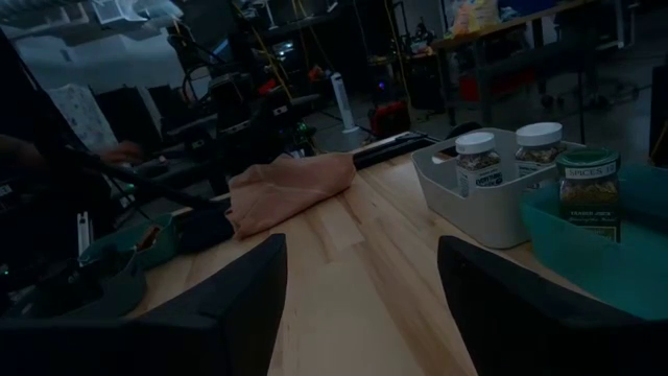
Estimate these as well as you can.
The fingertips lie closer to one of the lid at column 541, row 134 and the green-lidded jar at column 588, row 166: the green-lidded jar.
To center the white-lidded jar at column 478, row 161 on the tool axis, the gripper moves 6.1 in right and 2.1 in down.
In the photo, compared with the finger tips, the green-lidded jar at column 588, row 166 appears higher.
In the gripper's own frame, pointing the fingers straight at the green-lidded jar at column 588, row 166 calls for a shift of 7.5 in right and 0.9 in down.
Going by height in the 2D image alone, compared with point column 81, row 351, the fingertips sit higher.
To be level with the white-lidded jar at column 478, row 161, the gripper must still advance 11.4 in.
